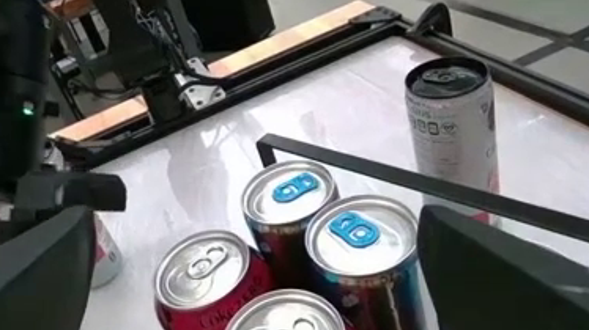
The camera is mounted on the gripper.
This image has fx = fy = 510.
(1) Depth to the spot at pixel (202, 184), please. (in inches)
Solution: 24.4
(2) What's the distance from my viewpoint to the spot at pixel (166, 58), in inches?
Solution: 26.1
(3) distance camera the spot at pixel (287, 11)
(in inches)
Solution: 129.9
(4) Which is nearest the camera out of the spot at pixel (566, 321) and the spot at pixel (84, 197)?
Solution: spot at pixel (566, 321)
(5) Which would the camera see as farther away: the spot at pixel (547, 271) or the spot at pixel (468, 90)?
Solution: spot at pixel (468, 90)
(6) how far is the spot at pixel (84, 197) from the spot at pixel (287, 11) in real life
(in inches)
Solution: 126.2
